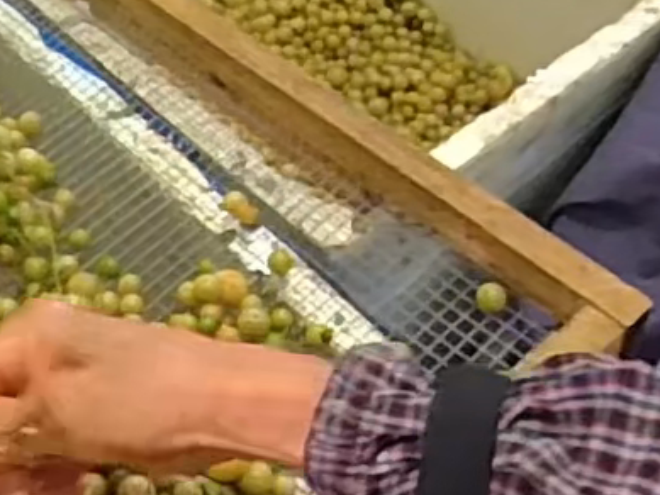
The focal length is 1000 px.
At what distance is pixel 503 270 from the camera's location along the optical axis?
1.701 ft

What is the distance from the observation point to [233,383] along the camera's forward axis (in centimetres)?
35.1

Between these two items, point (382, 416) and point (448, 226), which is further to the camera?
point (448, 226)

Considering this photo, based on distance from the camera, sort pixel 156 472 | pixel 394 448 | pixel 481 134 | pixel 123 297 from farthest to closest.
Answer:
1. pixel 481 134
2. pixel 123 297
3. pixel 156 472
4. pixel 394 448

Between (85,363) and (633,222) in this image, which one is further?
(633,222)

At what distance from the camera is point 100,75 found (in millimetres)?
674

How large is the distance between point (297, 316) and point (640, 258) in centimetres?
26.6

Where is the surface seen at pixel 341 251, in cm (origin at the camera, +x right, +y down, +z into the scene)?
(0.7, 0.2, 56.9)

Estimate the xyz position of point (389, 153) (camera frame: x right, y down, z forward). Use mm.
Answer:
(32, -52, 548)

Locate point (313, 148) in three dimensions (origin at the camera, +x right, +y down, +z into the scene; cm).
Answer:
(-1.0, -5.9, 59.6)

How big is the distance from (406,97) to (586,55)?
0.903 feet

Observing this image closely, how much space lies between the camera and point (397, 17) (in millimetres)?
982

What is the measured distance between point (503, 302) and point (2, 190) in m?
0.279

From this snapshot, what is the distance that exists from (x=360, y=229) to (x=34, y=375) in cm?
27.2

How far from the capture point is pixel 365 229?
0.584m

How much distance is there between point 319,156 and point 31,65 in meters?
0.234

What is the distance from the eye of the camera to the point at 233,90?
2.080ft

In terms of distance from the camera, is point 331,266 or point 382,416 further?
point 331,266

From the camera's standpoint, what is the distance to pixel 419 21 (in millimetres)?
976

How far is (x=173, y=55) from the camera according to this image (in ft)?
2.188

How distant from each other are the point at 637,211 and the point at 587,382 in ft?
1.233

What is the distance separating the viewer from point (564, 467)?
303 millimetres

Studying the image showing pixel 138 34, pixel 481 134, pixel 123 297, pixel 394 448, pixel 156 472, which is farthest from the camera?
pixel 138 34
